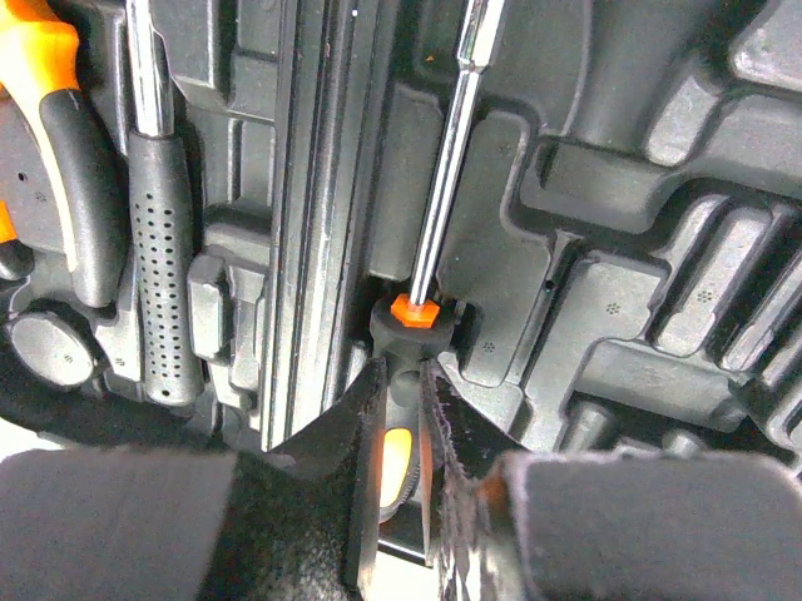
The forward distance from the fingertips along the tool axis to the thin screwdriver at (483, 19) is 19 mm.
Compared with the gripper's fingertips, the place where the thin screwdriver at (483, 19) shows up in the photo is higher.
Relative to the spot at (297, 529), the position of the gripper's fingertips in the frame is higher.
